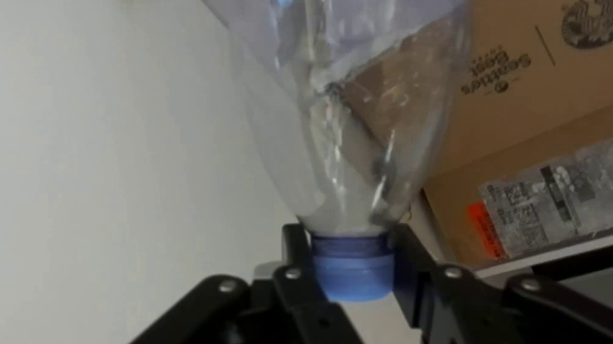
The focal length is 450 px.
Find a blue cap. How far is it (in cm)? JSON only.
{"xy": [352, 259], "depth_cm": 15.4}
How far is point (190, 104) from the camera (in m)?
0.281
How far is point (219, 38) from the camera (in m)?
0.315
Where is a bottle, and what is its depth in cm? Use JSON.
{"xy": [344, 144], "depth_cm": 14.5}
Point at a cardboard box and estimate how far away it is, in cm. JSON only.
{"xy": [556, 92], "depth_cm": 38.2}
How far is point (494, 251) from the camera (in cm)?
44.8
